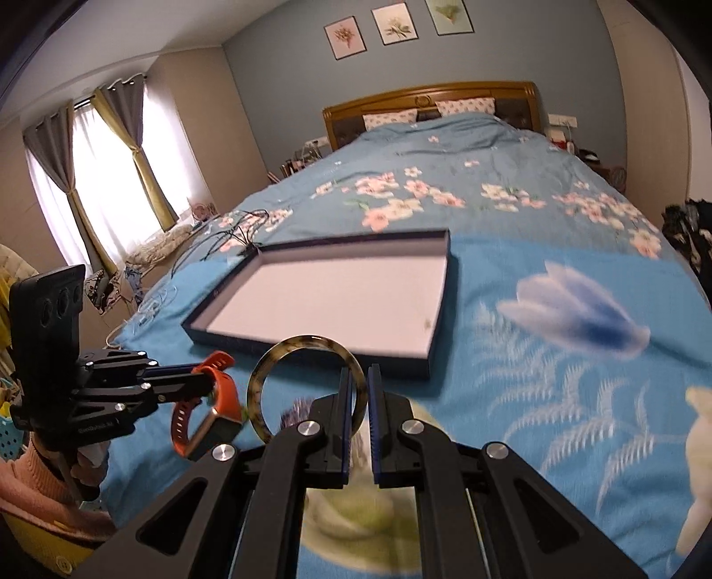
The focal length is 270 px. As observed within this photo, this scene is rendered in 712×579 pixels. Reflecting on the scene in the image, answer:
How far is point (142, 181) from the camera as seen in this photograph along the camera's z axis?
1.74 meters

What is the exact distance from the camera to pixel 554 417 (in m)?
0.14

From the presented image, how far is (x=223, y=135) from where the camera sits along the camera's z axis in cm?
208.6

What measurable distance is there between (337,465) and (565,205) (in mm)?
766

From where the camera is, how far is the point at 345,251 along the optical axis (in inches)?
14.20

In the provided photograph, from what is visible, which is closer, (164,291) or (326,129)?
(164,291)

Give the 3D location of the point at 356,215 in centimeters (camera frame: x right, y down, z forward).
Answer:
(-0.3, -21.2, 59.9)

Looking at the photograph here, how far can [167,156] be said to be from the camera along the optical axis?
75.01 inches

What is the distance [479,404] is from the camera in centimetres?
16.5

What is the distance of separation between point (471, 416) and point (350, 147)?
6.328 feet

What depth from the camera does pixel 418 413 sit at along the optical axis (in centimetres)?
17.2

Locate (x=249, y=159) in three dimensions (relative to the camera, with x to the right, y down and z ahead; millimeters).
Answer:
(-1156, -1603, 2460)

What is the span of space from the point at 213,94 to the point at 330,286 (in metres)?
2.96

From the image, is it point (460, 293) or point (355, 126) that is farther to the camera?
point (355, 126)

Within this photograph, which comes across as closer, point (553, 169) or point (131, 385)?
point (131, 385)

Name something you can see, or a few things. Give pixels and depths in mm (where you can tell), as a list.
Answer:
- tortoiseshell bangle [285, 356]
- blue floral cover [556, 356]: 168 mm
- wooden headboard [427, 96]: 1579 mm

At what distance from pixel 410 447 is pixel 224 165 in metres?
2.90

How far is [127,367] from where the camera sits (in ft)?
0.51
